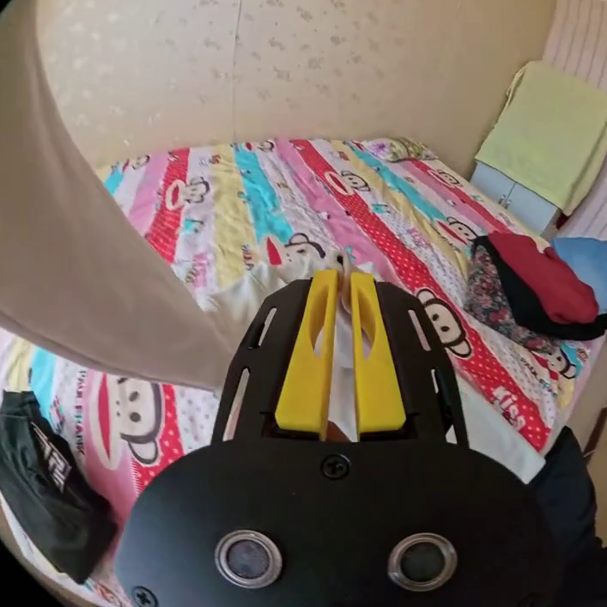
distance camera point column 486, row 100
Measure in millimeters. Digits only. 1135
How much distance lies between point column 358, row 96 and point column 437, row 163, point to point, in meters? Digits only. 0.653
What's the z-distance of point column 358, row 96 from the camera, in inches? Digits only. 41.6
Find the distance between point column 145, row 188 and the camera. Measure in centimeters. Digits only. 82.7
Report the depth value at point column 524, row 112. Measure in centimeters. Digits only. 102.9
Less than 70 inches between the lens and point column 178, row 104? yes
